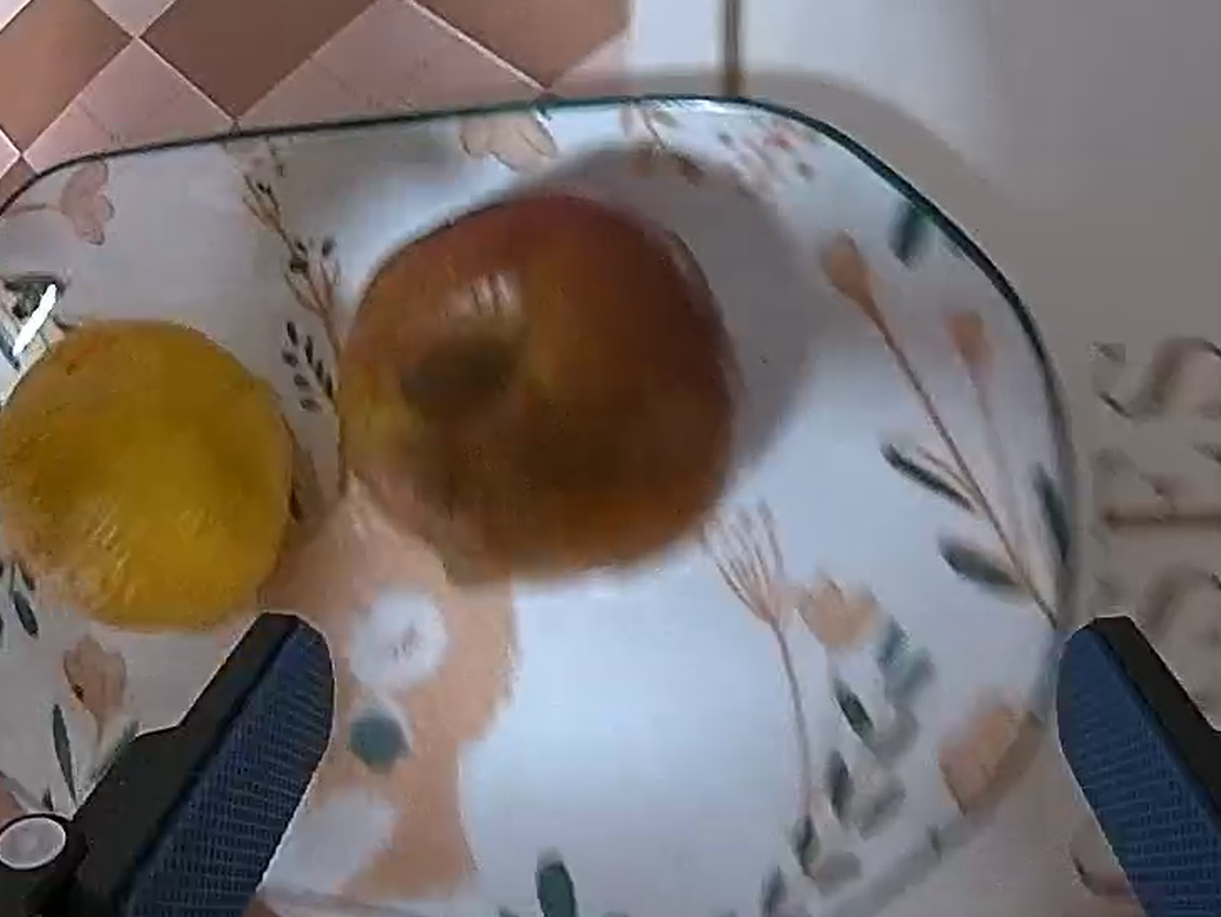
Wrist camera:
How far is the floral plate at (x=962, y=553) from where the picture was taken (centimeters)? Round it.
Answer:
Roughly 18 centimeters from the viewpoint.
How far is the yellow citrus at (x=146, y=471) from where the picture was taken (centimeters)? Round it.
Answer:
Roughly 17 centimeters from the viewpoint.
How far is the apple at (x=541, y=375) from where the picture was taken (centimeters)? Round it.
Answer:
Roughly 14 centimeters from the viewpoint.
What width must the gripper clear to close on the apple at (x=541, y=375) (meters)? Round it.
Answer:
Something like 0.06 meters.
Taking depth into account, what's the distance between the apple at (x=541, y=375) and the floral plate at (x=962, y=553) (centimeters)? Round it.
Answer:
Roughly 8 centimeters in a straight line.
